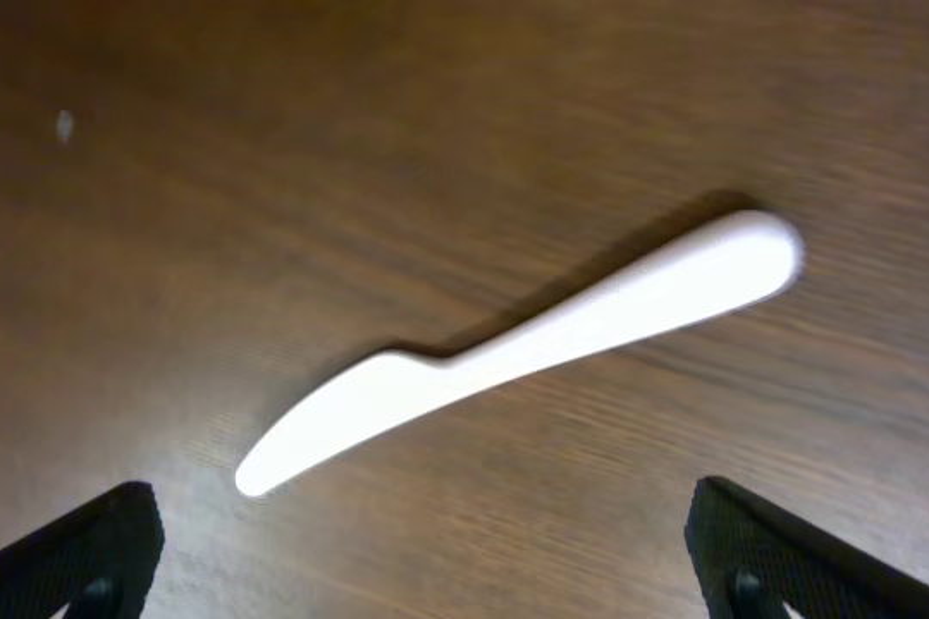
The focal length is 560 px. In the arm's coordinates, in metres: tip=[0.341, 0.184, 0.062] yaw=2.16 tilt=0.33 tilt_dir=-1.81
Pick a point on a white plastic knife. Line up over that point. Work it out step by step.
White plastic knife: pixel (726, 265)
Spot straight below the gripper: (481, 377)
Gap right in the picture ≈ 0.062 m
Gap up in the picture ≈ 0.035 m
Picture right, in the arm's axes = (cos(yaw), sin(yaw)) = (cos(2.16), sin(2.16)) = (-0.556, 0.831)
Picture up, in the arm's axes = (-sin(yaw), cos(yaw)) = (-0.831, -0.556)
Move = gap right * picture right + gap up * picture up = 0.062 * (-0.556, 0.831) + 0.035 * (-0.831, -0.556) = (-0.064, 0.032) m
Goal = tip + move = (0.341, 0.184) + (-0.064, 0.032) = (0.277, 0.216) m
Length of the move = sqrt((-0.064)^2 + 0.032^2) = 0.072 m
Already lined up (within 0.02 m)? 0.072 >= 0.02, so no
